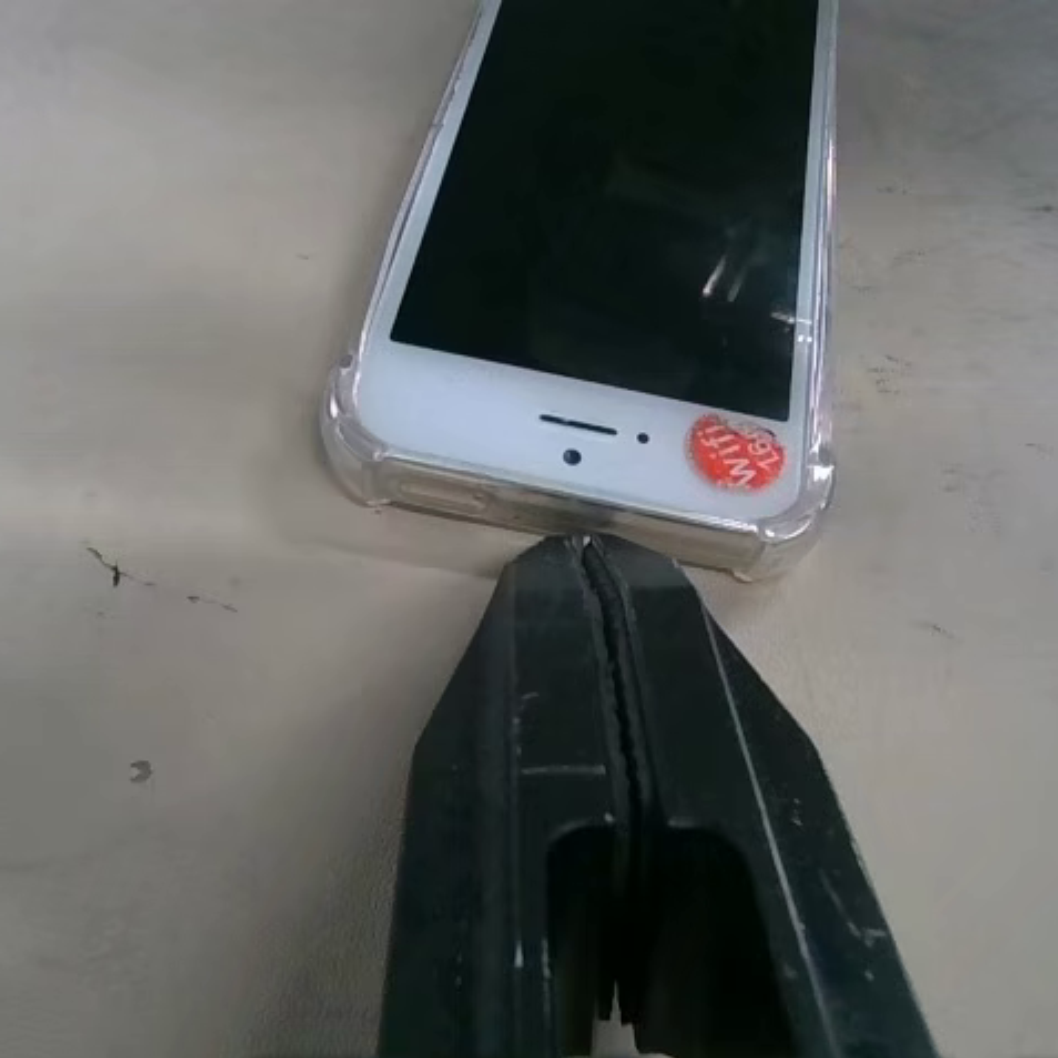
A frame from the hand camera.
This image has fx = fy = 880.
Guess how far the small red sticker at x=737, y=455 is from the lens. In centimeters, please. From the lens, the small red sticker at x=737, y=455 is about 10.3 centimeters away.
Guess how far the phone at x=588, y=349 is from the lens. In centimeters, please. From the lens, the phone at x=588, y=349 is about 10.8 centimeters away.
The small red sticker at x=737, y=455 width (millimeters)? The width of the small red sticker at x=737, y=455 is 11 millimeters.
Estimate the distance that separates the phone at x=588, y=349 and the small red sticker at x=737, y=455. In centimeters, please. The segment joining the phone at x=588, y=349 and the small red sticker at x=737, y=455 has a length of 2.2 centimeters.
